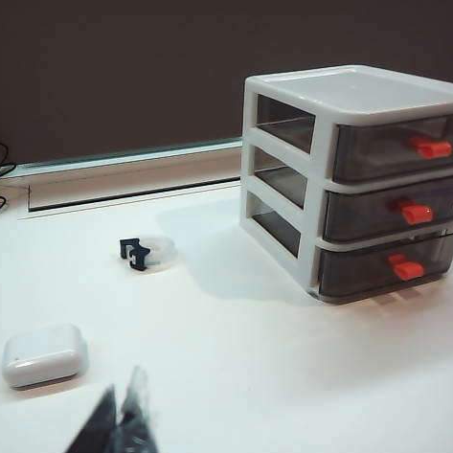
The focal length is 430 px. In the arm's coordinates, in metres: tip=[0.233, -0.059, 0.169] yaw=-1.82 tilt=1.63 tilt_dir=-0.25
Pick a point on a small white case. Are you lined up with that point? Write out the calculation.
Small white case: at (44, 353)
Spot straight below the gripper: below the image
Gap right in the image: about -0.085 m
Gap up in the image: about 0.167 m
Image right, in the arm's axes = (cos(yaw), sin(yaw)) = (cos(-1.82), sin(-1.82)) = (-0.247, -0.969)
Image up, in the arm's axes = (-sin(yaw), cos(yaw)) = (0.969, -0.247)
Move = gap right * image right + gap up * image up = -0.085 * (-0.247, -0.969) + 0.167 * (0.969, -0.247) = (0.183, 0.041) m
New position = tip + move = (0.233, -0.059) + (0.183, 0.041) = (0.416, -0.018) m
Length of the move = sqrt(0.183^2 + 0.041^2) = 0.188 m
Lined up (within 0.02 m)? 0.188 >= 0.02, so no
